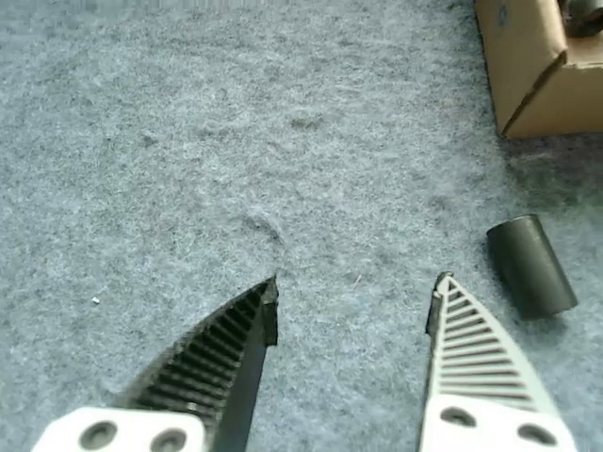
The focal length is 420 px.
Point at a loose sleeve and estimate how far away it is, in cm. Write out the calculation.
Location: (530, 266)
Edge pixels: (506, 222), (550, 315)
Apparent span = √((550 - 506)² + (315 - 222)²) = 103 px
Actual span ≈ 3.3 cm
Depth = focal length · actual span / apparent span = 420 · 3.3 / 103 = 13.5 cm
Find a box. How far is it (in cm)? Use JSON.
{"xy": [532, 70], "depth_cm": 13.4}
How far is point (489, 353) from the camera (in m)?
0.093
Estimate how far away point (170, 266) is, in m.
0.175
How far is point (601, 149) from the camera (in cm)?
16.4
